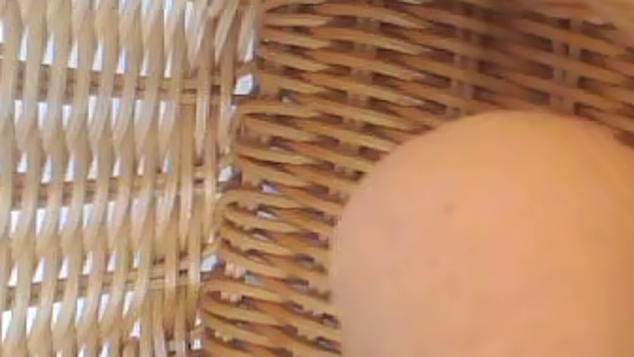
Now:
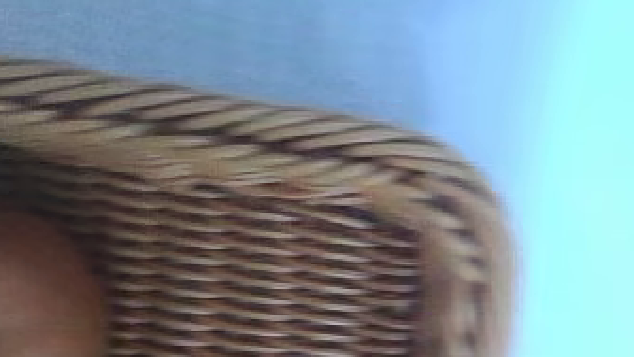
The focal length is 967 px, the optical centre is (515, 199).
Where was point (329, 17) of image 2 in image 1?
out of view
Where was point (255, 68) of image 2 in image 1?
out of view
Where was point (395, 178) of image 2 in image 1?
out of view
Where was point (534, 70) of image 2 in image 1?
out of view
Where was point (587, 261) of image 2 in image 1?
out of view
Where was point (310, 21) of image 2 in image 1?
out of view
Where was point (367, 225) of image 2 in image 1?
out of view
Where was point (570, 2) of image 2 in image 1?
out of view
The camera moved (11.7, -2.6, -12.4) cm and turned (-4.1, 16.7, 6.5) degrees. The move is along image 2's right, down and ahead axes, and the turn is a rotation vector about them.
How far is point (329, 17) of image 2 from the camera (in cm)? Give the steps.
Match in image 1: out of view, so can't triangulate
Depth ~ 28.9 cm
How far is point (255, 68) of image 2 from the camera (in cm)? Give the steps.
Match in image 1: out of view, so can't triangulate
Depth ~ 29.3 cm
